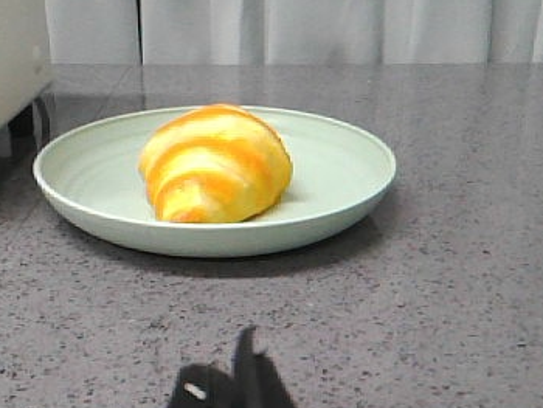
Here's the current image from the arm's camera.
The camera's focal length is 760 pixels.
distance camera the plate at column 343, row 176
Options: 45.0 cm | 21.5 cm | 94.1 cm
45.0 cm
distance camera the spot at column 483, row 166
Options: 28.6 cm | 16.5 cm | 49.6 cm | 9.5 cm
49.6 cm
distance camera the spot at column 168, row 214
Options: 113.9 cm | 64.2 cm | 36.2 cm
36.2 cm
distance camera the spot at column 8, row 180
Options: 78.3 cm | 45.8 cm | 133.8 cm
45.8 cm
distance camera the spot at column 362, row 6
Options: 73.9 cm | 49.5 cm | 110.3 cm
73.9 cm
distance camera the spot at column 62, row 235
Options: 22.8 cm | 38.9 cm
38.9 cm
